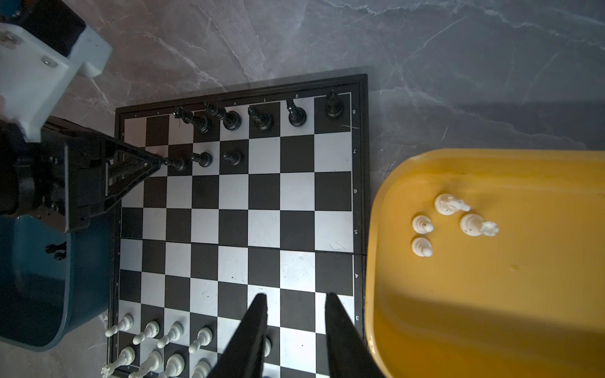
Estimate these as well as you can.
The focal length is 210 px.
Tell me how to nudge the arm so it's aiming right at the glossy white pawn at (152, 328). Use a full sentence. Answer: Pointing the fingers straight at the glossy white pawn at (152, 328) calls for a shift of 16.2 cm to the left and 16.2 cm down.
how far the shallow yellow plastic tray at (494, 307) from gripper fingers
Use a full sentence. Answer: From the fingertips, the distance to the shallow yellow plastic tray comes to 19.9 cm.
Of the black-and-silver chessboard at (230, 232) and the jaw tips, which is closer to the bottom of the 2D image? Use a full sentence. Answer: The jaw tips are nearer the bottom of the 2D image than the black-and-silver chessboard at (230, 232).
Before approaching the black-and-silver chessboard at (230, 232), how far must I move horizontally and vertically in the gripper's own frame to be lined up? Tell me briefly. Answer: Move 6.8 cm to the left and 6.1 cm down.
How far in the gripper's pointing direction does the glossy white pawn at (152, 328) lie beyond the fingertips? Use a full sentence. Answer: The along-axis distance from the fingertips to the glossy white pawn at (152, 328) works out to 8.8 cm.
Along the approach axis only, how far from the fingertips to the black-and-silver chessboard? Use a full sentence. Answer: The approach-axis offset between the TCP and the black-and-silver chessboard is 12.2 cm.
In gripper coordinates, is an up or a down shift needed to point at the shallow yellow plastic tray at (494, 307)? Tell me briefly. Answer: Move down.
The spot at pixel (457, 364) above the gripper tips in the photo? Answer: No.
